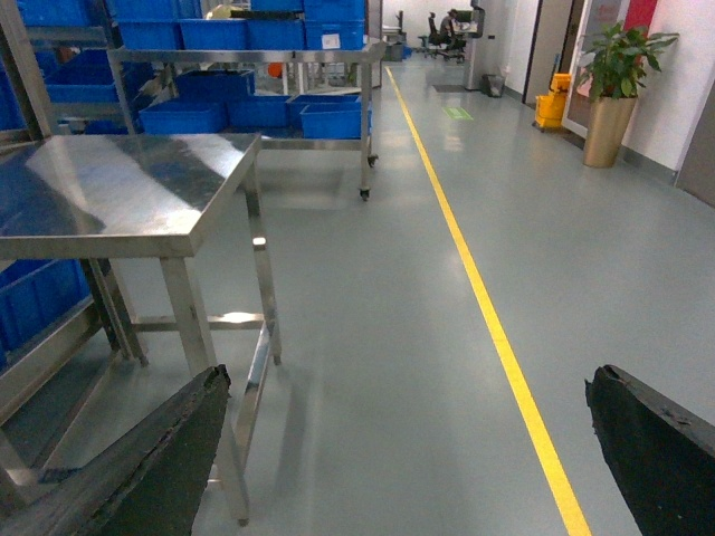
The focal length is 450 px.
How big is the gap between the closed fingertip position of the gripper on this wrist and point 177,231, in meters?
0.632

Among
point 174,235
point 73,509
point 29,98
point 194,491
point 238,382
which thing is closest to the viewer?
point 73,509

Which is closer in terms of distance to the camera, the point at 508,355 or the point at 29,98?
the point at 29,98

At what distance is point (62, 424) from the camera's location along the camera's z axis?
123.5 cm

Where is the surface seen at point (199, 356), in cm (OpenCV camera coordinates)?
(-29.0, 13.7, 78.5)

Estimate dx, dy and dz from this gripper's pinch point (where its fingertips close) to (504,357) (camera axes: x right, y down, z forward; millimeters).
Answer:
(491, 262, 1503)

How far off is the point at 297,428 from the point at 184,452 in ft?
4.351

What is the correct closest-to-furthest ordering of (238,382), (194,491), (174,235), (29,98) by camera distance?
(194,491), (174,235), (29,98), (238,382)

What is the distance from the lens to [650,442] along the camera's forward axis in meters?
0.082

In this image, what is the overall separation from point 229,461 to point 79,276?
3.032 feet

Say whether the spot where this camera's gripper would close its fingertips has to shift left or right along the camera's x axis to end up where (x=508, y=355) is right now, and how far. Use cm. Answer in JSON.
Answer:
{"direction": "right", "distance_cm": 51.1}

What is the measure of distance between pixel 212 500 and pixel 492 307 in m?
1.264

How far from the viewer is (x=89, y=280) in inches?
53.99

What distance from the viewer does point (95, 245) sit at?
25.74 inches

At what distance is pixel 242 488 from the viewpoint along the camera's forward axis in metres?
1.020

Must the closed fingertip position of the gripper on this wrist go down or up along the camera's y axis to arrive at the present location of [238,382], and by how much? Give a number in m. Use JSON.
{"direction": "down", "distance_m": 0.326}

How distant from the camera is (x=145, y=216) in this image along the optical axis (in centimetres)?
71.4

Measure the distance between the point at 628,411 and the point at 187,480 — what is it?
85 mm

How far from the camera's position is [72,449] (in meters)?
1.263

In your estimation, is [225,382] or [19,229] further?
[19,229]

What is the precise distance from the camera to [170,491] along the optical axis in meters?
0.076

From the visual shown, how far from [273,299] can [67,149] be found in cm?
67.7

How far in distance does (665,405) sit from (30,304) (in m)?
1.528

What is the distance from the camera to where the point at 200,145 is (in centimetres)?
109.7

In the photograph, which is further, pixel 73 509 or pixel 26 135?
pixel 26 135

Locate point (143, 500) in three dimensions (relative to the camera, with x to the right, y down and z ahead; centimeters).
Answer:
(-3.3, 3.4, 6.8)

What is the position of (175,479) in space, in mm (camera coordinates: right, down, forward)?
(-33, 35, 77)
